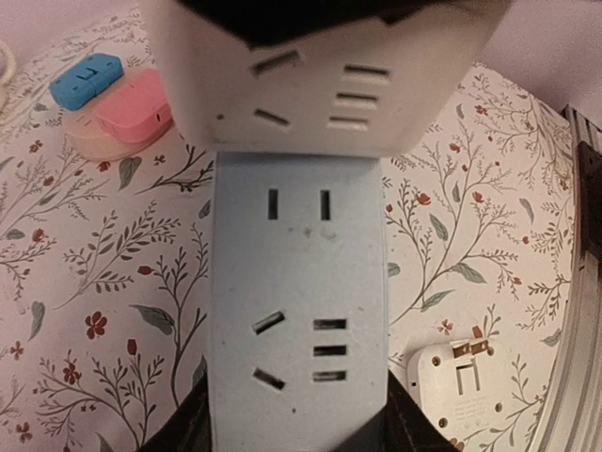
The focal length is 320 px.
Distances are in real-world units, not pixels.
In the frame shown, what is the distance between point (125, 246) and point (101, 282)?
30 mm

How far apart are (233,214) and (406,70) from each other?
50 millimetres

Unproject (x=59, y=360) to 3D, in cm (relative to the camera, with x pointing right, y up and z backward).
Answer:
(-14.7, -8.5, -14.8)

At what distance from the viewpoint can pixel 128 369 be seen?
0.153m

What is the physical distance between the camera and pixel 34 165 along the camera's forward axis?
0.727ft

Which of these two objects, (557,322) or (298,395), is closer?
(298,395)

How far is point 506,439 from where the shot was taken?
0.467 feet

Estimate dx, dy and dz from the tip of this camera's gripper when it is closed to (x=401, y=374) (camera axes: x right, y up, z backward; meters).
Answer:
(0.060, -0.037, -0.073)

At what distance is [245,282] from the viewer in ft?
0.237

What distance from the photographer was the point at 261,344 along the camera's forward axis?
2.74 inches

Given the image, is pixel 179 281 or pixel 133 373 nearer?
pixel 133 373

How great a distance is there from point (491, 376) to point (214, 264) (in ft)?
0.576

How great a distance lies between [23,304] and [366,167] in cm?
23.4

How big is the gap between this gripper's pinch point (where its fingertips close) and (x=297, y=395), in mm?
29

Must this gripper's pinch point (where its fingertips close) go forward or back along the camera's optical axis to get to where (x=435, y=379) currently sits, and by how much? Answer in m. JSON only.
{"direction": "forward", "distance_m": 0.057}

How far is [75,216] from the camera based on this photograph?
0.201m

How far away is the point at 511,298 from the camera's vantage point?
196 mm

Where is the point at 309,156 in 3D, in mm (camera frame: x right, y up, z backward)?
(3, 16, -80)

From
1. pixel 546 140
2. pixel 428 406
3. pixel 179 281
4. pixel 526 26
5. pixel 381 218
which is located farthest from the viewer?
pixel 526 26

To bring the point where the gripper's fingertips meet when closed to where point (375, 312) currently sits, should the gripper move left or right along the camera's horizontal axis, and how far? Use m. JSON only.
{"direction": "right", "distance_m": 0.018}

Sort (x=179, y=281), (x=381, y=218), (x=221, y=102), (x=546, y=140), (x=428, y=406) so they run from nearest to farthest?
1. (x=221, y=102)
2. (x=381, y=218)
3. (x=428, y=406)
4. (x=179, y=281)
5. (x=546, y=140)

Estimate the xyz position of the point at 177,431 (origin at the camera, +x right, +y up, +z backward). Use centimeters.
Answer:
(-2.9, -5.0, -6.1)

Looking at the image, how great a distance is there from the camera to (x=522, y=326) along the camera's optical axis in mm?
185

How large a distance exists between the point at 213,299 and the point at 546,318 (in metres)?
0.247

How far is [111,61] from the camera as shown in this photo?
0.762 ft

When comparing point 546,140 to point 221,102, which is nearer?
point 221,102

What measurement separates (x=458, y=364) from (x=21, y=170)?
0.375 m
